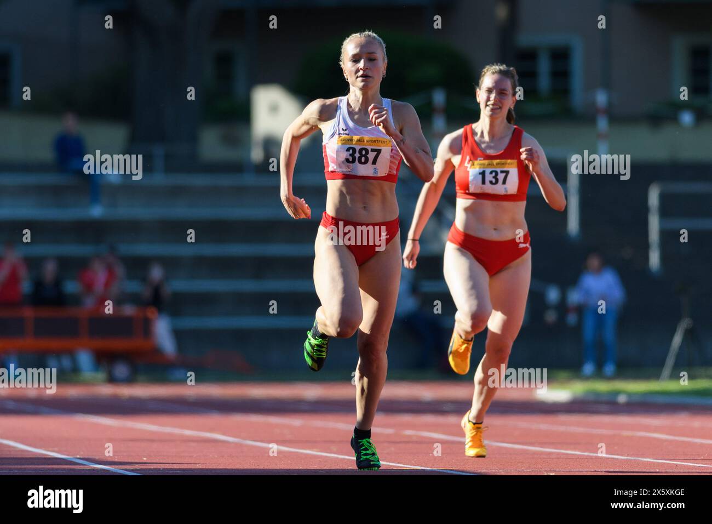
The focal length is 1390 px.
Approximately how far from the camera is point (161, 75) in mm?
29906

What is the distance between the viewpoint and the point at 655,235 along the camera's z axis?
77.6ft

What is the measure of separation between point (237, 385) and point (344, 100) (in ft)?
38.1

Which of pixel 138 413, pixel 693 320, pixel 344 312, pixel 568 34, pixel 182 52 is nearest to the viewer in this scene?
pixel 344 312

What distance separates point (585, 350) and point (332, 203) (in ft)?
43.7

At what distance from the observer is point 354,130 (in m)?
8.38

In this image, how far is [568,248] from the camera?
23438mm

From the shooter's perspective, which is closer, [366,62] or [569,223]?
[366,62]

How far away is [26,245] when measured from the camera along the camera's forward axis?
934 inches

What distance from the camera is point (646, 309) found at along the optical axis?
22641 mm

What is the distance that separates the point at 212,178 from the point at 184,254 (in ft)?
9.56

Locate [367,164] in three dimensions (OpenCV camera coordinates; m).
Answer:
(0.07, -0.59, 8.38)

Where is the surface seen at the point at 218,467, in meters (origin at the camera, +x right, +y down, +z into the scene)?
(-0.88, 1.31, 8.87)

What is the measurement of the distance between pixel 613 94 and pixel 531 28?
9.03ft

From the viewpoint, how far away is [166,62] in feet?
97.7

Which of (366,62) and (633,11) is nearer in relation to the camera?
(366,62)

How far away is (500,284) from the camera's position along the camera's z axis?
30.9 ft

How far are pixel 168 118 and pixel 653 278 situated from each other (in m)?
11.8

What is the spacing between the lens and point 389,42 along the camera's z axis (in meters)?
31.0

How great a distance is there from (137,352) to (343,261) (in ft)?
40.5

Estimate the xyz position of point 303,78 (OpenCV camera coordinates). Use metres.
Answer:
(-1.22, -4.25, 32.12)

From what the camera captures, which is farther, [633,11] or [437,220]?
[633,11]

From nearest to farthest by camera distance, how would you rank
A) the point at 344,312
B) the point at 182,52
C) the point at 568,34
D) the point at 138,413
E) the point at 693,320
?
the point at 344,312 → the point at 138,413 → the point at 693,320 → the point at 182,52 → the point at 568,34
